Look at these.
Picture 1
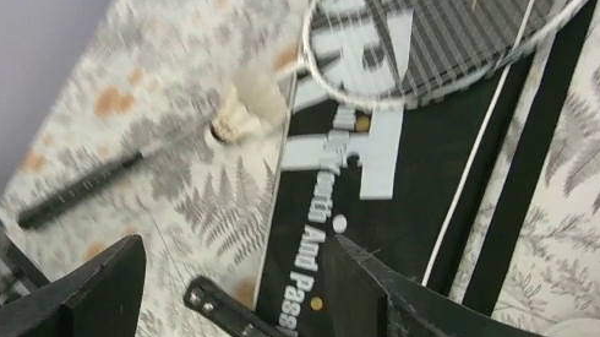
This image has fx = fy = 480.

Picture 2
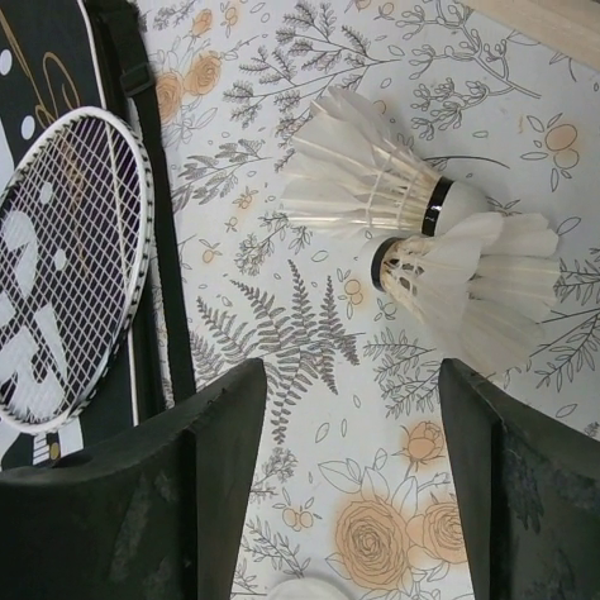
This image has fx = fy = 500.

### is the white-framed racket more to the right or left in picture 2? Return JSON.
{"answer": "left"}

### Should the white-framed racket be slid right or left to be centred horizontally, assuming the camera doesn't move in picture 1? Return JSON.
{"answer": "left"}

